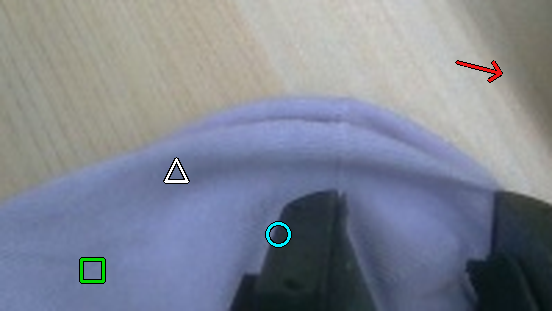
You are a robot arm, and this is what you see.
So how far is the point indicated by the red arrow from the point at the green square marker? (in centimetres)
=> 9
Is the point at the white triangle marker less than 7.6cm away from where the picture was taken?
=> No.
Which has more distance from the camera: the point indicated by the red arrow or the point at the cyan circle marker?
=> point indicated by the red arrow
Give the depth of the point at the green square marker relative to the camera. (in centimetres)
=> 12
